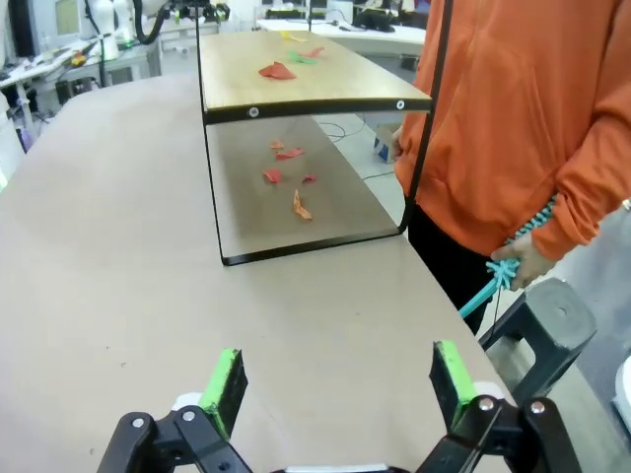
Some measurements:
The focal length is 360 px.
(1) Can you tell if point (308, 161) is closer to the camera than point (54, 238)?
Solution: nope
(2) Can you tell if point (111, 168) is closer to the camera than point (264, 357)?
Solution: nope
(3) Can you tell if point (362, 449) is closer to the camera than point (340, 263)?
Solution: yep
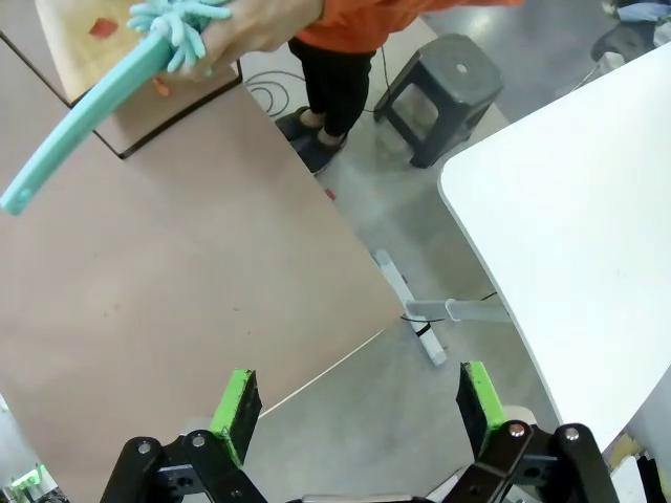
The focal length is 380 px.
(4) Can you tell if point (39, 304) is closer to the camera than point (322, 128)?
Solution: yep
(5) Can you tell if point (118, 297) is closer to the camera than point (440, 33)?
Solution: yep
(6) Can you tell if point (630, 121) is closer to the camera than point (377, 331)?
Solution: nope
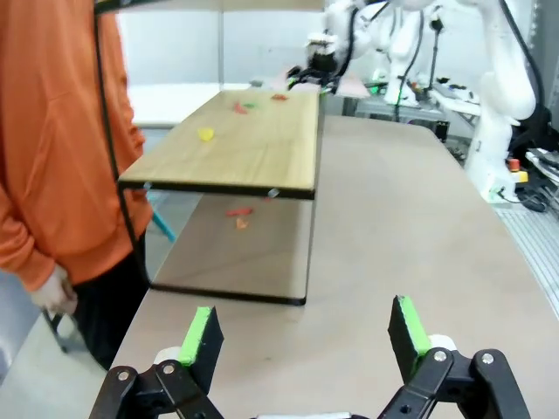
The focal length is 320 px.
(7) Can you tell if point (118, 83) is closer to the camera than point (150, 154)?
Solution: nope
(8) Can you tell if point (293, 158) is closer to the camera than point (55, 137)?
Solution: yep
(9) Can you tell if point (503, 127) is closer to the camera than point (348, 282)?
Solution: nope
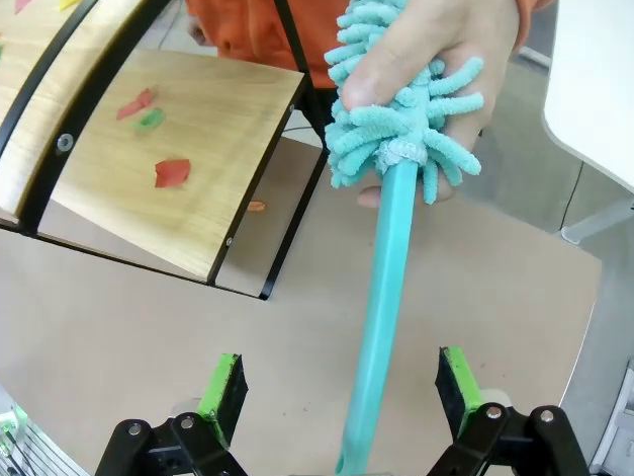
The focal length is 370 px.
(10) Can you tell if point (287, 293) is closer to the camera than point (590, 422)?
Solution: yep
(11) Can you tell if point (318, 212) is closer to the camera than point (300, 70)?
Solution: nope
(12) Can you tell if point (567, 431) is closer to the camera than point (443, 319)?
Solution: yep
